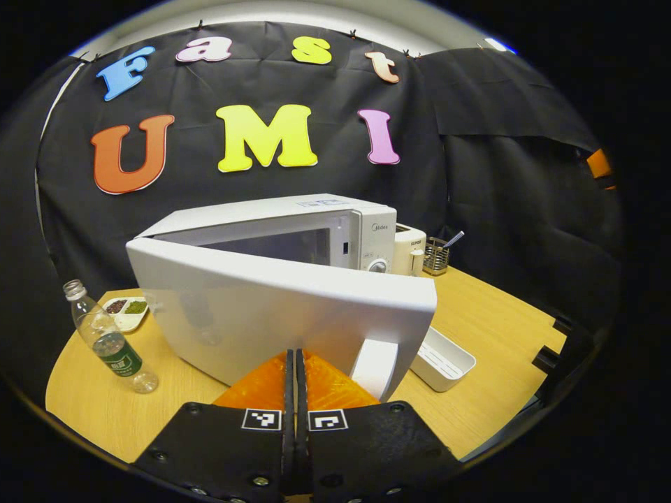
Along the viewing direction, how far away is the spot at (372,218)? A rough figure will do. Its depth is about 34 centimeters.
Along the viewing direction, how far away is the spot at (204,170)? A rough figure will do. Its depth is about 58 centimeters.
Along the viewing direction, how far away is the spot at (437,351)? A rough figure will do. Its depth is about 33 centimeters.
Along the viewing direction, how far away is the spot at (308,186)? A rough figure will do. Its depth is about 77 centimeters.
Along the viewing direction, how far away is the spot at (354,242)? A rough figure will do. Its depth is about 36 centimeters.
